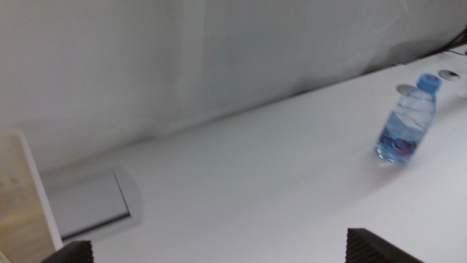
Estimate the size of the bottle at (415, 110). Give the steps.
Actual size ≈ 14.6 cm
Opposite edges: (386, 159), (436, 77)
Size in pixels = sqrt((436 - 386)^2 + (159 - 77)^2) = 96 px
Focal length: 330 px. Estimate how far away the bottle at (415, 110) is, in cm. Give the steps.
Depth = focal length * actual size / size in pixels = 330 * 14.6 / 96 = 50.2 cm
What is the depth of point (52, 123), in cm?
45.8
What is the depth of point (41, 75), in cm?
40.9
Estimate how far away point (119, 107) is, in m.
0.497
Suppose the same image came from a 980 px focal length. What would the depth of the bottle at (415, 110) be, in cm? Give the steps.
Depth = focal length * actual size / size in pixels = 980 * 14.6 / 96 = 149.0 cm
